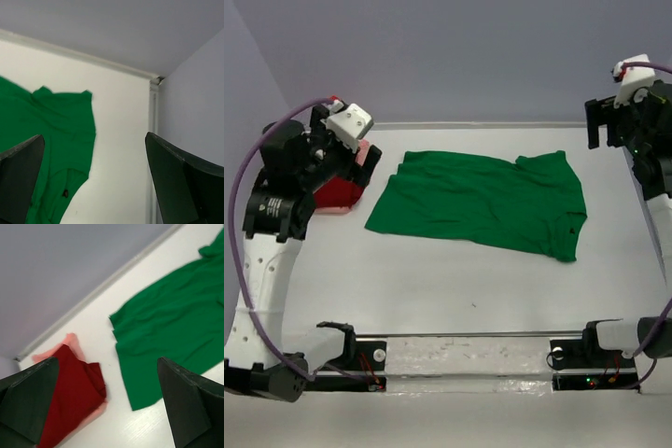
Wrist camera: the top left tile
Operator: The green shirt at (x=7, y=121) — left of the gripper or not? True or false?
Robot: True.
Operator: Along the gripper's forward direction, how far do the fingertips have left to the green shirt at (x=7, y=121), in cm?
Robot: 21.7cm.
